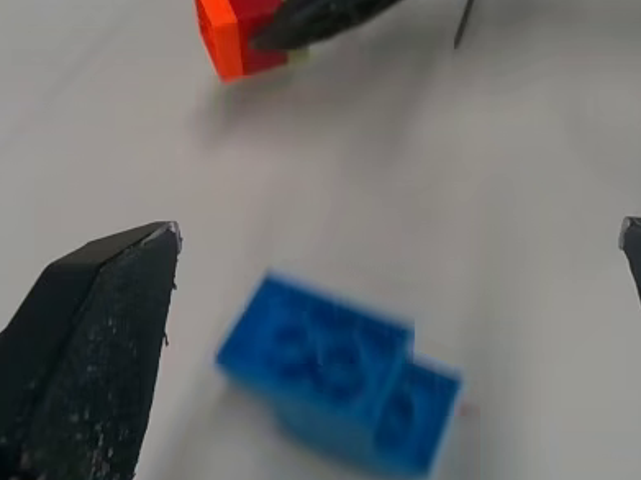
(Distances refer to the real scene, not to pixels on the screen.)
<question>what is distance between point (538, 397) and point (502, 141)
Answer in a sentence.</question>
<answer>They're about 11.1 cm apart.</answer>
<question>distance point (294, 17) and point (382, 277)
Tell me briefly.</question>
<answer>Around 9.6 cm.</answer>
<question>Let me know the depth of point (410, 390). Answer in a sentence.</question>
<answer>It's 17.3 cm away.</answer>
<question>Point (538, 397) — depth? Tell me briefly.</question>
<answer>19.7 cm or so.</answer>
